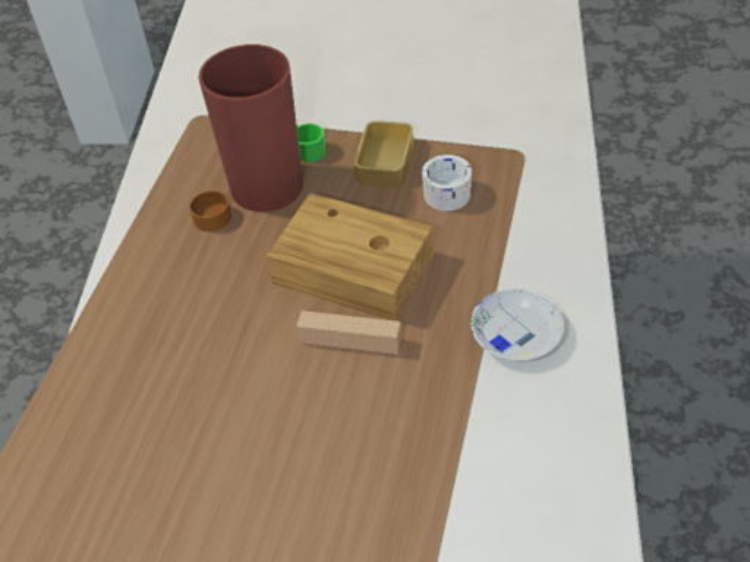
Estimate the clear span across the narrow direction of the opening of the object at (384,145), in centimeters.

Around 4.7 cm.

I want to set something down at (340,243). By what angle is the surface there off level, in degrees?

Around 0°.

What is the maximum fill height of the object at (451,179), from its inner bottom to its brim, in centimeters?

Around 2.5 cm.

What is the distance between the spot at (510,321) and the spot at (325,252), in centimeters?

Around 18.4 cm.

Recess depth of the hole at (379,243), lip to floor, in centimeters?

Around 1.0 cm.

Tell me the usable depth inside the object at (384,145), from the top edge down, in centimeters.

Around 2.1 cm.

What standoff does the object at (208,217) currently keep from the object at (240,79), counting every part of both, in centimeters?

Around 1.0 cm.

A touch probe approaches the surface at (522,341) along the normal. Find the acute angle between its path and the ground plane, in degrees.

Around 90°.

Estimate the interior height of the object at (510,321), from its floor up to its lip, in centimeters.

Around 1.1 cm.

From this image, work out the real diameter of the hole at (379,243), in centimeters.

Around 2.0 cm.

